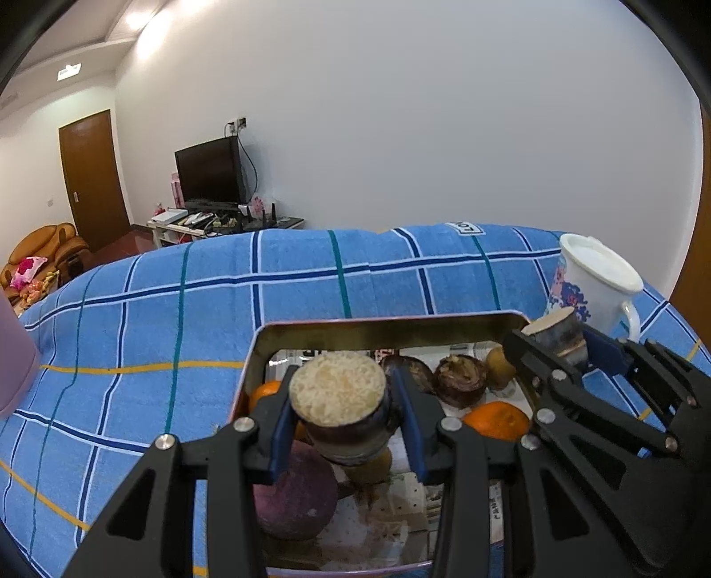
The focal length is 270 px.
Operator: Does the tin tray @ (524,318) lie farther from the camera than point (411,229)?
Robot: No.
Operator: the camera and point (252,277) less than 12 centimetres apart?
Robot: No.
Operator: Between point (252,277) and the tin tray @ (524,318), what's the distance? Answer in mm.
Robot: Straight line: 235 millimetres.
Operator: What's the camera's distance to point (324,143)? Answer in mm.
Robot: Point (324,143) sits about 1189 millimetres away.
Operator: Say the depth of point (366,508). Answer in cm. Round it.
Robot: Somewhere near 12 centimetres.
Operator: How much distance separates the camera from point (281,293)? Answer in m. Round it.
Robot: Approximately 0.23 metres.
